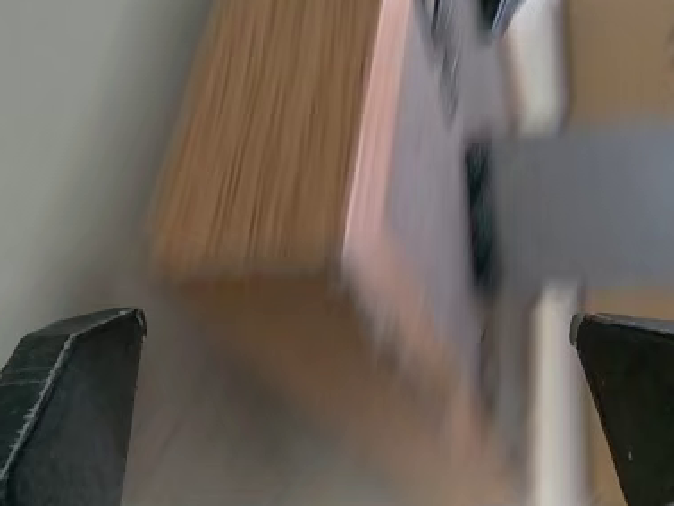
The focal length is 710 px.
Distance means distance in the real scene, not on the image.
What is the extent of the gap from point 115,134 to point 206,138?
2.6cm

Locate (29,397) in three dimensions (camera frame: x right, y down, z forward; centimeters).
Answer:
(-3.0, 1.4, 6.7)

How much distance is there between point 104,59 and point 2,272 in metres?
0.043

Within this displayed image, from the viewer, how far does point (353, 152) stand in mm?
85

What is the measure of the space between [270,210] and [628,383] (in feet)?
0.163

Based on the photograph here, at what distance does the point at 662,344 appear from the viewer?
8.2 cm

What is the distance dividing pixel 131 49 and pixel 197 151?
1.52 inches

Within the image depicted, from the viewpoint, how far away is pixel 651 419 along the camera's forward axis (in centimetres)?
8.2

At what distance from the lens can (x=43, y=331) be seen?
0.089 m

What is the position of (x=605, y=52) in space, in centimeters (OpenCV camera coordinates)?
(13.9, -10.4, 38.1)

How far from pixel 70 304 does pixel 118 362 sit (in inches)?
0.81

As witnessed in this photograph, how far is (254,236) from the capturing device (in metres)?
0.085

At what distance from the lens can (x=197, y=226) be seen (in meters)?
0.090

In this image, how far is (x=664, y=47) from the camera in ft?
1.195

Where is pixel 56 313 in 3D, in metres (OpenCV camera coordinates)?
(-0.041, 0.009, 0.101)

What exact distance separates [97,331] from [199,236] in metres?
0.017

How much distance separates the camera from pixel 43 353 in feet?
0.246

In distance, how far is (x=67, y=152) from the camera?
0.353ft
